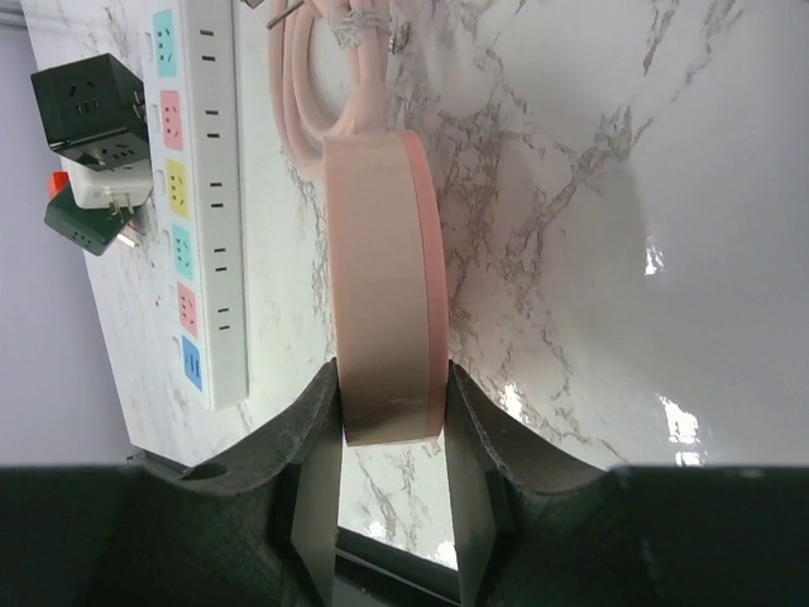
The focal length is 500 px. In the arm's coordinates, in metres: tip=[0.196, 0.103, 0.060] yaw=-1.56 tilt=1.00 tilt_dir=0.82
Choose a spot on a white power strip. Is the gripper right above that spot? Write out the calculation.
White power strip: pixel (190, 57)
Spot straight below the gripper: (502, 337)
Offset right in the image ≈ -0.197 m
Offset up in the image ≈ 0.125 m
Image right, in the arm's axes = (cos(yaw), sin(yaw)) = (cos(-1.56), sin(-1.56)) = (0.011, -1.000)
Image up, in the arm's axes = (-sin(yaw), cos(yaw)) = (1.000, 0.011)
Move = offset right * image right + offset up * image up = -0.197 * (0.011, -1.000) + 0.125 * (1.000, 0.011) = (0.123, 0.198) m
Goal = tip + move = (0.196, 0.103) + (0.123, 0.198) = (0.319, 0.301) m
Length of the move = sqrt(0.123^2 + 0.198^2) = 0.233 m
Lined up (within 0.02 m)? 0.233 >= 0.02, so no
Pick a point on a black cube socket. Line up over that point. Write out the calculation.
Black cube socket: pixel (91, 98)
Spot straight below the gripper: (502, 337)
Offset right in the image ≈ -0.321 m
Offset up in the image ≈ 0.116 m
Image right, in the arm's axes = (cos(yaw), sin(yaw)) = (cos(-1.56), sin(-1.56)) = (0.011, -1.000)
Image up, in the arm's axes = (-sin(yaw), cos(yaw)) = (1.000, 0.011)
Move = offset right * image right + offset up * image up = -0.321 * (0.011, -1.000) + 0.116 * (1.000, 0.011) = (0.112, 0.322) m
Goal = tip + move = (0.196, 0.103) + (0.112, 0.322) = (0.308, 0.425) m
Length of the move = sqrt(0.112^2 + 0.322^2) = 0.341 m
Lined up to begin with (within 0.02 m)? 0.341 >= 0.02, so no
